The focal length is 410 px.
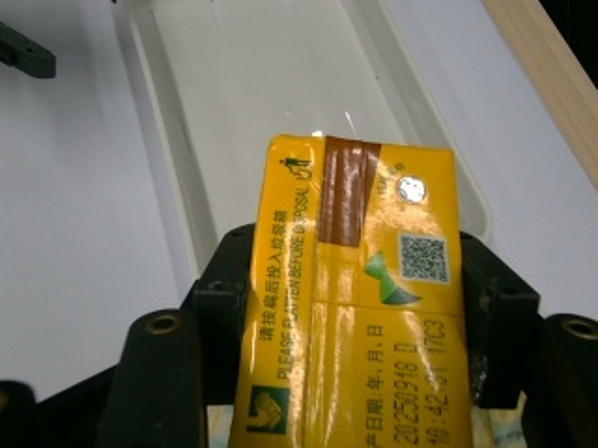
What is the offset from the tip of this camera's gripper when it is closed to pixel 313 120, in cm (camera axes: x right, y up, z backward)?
(0.1, 9.2, -22.4)

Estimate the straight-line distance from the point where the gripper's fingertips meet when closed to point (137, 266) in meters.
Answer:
0.215

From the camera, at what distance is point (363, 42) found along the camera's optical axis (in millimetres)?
369

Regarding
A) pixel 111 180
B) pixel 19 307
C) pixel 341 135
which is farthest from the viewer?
pixel 341 135

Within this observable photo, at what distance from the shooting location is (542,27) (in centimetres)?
41.6

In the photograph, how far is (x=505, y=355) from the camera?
7.1 centimetres

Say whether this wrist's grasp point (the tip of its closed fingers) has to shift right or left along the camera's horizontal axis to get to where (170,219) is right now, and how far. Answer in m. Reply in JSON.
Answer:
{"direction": "left", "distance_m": 0.105}

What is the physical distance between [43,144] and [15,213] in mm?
58

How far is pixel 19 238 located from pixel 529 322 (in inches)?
12.61

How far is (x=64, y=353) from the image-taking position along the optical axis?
0.263 m

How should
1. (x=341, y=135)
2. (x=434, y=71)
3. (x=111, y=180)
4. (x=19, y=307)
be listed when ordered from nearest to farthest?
(x=19, y=307) → (x=111, y=180) → (x=341, y=135) → (x=434, y=71)

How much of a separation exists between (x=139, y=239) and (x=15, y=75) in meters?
0.179

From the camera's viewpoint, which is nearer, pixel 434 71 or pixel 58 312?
pixel 58 312

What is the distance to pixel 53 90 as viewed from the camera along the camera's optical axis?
0.329 meters

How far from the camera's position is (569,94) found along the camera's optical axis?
1.258ft

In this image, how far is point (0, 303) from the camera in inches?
10.63

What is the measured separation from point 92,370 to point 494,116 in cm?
37.1

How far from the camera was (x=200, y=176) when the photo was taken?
31.0cm

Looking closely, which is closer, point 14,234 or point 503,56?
point 14,234

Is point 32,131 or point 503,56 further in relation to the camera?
point 503,56

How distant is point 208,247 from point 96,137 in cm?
13.1

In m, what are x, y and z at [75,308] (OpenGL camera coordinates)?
(-0.149, -0.057, -0.273)

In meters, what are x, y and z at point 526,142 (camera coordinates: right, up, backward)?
(0.198, 0.071, -0.349)

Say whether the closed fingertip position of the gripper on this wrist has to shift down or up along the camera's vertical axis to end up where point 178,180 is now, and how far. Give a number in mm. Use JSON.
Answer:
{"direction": "up", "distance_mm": 36}

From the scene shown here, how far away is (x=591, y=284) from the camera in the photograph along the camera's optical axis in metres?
0.308

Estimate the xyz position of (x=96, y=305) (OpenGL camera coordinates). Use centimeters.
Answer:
(-13.6, -5.5, -27.5)

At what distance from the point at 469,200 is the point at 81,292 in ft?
0.914
